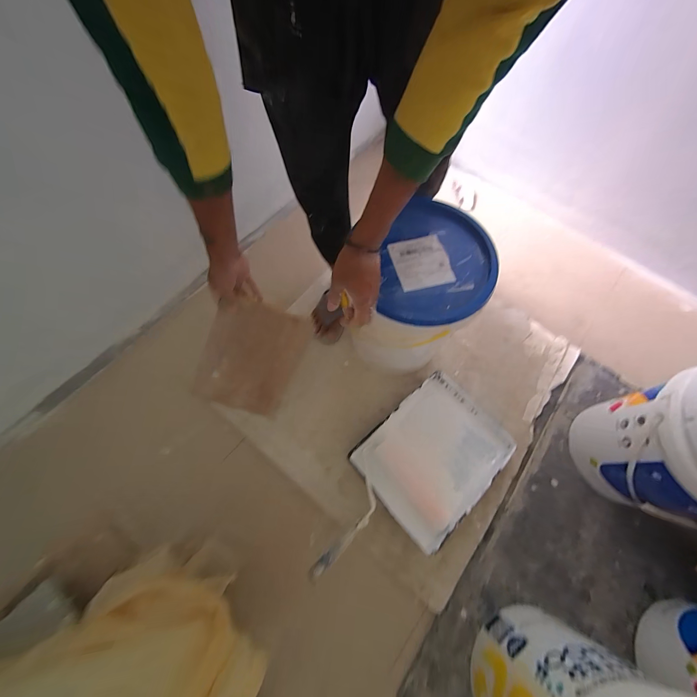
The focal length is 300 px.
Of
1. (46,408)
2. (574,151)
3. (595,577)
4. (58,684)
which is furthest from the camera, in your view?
(574,151)

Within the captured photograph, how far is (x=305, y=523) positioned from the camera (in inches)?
29.51

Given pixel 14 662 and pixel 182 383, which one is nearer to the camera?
pixel 14 662

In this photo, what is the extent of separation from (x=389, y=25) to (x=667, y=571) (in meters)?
1.247

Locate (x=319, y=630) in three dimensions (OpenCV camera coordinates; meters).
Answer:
(-0.068, 0.671, 0.704)

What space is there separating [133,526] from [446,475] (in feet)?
2.685

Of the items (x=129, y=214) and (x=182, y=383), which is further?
(x=182, y=383)

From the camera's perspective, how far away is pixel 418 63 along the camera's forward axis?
305 millimetres

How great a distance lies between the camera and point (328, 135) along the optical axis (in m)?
0.498

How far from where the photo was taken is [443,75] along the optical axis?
11.21 inches

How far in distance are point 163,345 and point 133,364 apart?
96 millimetres

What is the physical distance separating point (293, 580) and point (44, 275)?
0.855 meters

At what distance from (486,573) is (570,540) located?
23.1 cm

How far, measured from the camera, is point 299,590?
680mm

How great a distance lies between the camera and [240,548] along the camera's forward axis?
0.724m

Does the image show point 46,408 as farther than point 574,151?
No

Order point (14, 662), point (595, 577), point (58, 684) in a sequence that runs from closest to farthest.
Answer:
1. point (58, 684)
2. point (14, 662)
3. point (595, 577)

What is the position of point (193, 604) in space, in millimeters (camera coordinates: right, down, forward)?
(-287, 474, 547)

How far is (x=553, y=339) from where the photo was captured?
94.4cm

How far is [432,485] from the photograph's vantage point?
2.421 feet

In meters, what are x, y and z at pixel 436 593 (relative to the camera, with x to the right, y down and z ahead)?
(0.204, 0.567, 0.684)

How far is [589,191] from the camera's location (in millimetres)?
1057

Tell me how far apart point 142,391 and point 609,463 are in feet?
4.137
